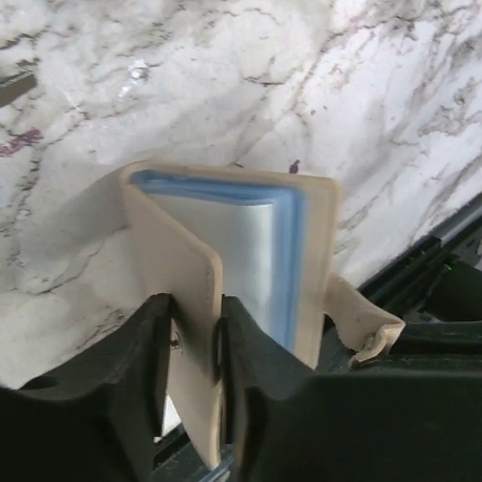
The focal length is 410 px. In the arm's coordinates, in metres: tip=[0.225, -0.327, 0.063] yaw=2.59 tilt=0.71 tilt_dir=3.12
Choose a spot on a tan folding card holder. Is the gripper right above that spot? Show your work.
Tan folding card holder: pixel (183, 268)
Spot straight below the gripper: (154, 270)
Offset right in the image ≈ -0.007 m (as if seen from straight overhead; perspective puts the point's pixel right of the landing spot)
Offset up in the image ≈ 0.021 m
Image right, in the arm's axes = (cos(yaw), sin(yaw)) = (cos(2.59), sin(2.59)) = (-0.852, 0.524)
Image up, in the arm's axes = (-sin(yaw), cos(yaw)) = (-0.524, -0.852)
Move = offset right · image right + offset up · image up = -0.007 · (-0.852, 0.524) + 0.021 · (-0.524, -0.852) = (-0.005, -0.022) m
New position = tip + move = (0.225, -0.327) + (-0.005, -0.022) = (0.220, -0.349) m
Length of the move = √((-0.005)² + (-0.022)²) = 0.023 m
Lined up (within 0.02 m)? 0.023 ≥ 0.02, so no
